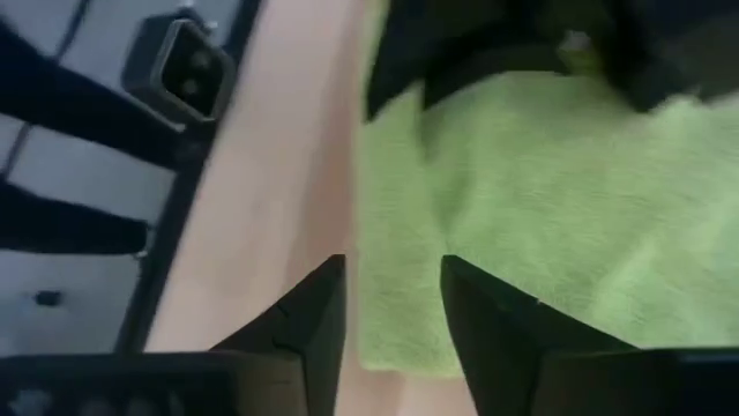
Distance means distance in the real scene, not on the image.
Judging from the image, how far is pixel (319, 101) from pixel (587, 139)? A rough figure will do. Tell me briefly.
About 14 centimetres apart.
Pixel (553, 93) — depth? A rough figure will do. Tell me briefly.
Maybe 18 centimetres.
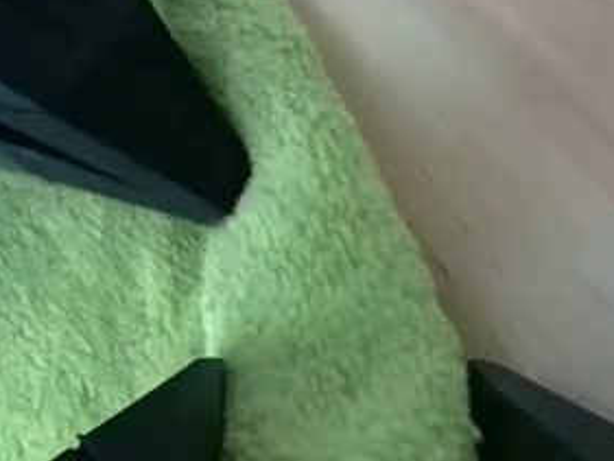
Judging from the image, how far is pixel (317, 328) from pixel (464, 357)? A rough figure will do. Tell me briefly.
About 2 centimetres apart.
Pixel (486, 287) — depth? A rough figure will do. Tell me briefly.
Maybe 12 centimetres.
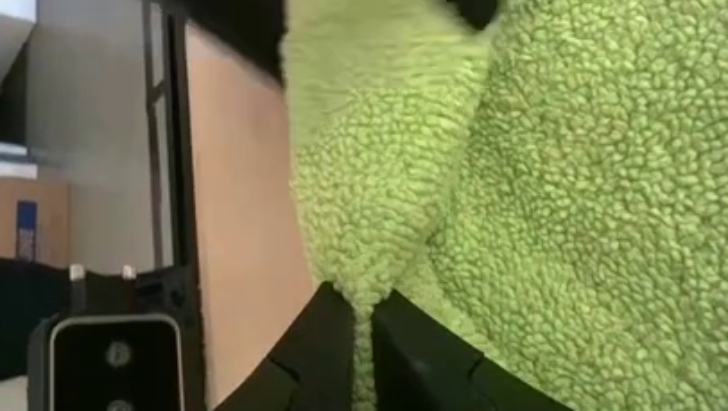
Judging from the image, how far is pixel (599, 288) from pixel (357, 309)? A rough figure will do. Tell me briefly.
About 4 centimetres apart.
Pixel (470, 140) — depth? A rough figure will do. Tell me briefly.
Maybe 11 centimetres.
